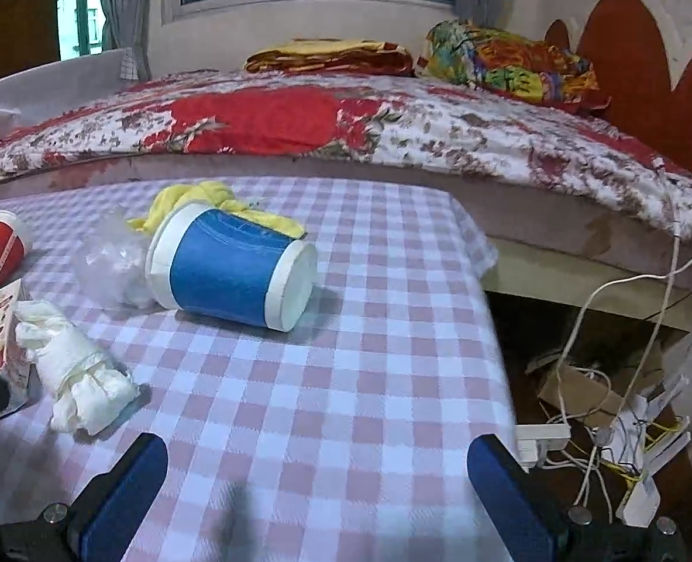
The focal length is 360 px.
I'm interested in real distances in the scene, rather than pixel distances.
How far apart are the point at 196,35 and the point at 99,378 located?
7.234ft

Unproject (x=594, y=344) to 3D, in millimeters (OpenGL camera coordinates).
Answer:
(616, -129, -721)

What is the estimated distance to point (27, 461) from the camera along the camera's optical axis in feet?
0.40

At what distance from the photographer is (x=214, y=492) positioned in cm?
12.9

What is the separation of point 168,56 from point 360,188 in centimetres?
207.7

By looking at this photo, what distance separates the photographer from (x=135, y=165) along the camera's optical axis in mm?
449

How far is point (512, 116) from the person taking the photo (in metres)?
0.54

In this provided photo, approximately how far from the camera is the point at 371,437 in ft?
0.51

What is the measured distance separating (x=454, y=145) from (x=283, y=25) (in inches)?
69.98

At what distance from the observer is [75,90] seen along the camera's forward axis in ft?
3.35

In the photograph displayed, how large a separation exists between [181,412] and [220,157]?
37.2 cm

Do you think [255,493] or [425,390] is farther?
[425,390]

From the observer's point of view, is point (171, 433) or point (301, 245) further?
point (301, 245)

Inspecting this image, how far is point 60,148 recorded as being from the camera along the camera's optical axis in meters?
0.44

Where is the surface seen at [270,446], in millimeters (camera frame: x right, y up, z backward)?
(-34, -76, -151)

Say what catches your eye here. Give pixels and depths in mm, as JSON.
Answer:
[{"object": "power strip", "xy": [543, 434], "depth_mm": 559}, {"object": "table", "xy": [324, 374], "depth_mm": 187}]

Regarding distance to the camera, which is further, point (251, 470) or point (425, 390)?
point (425, 390)

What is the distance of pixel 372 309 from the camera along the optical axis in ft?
0.76
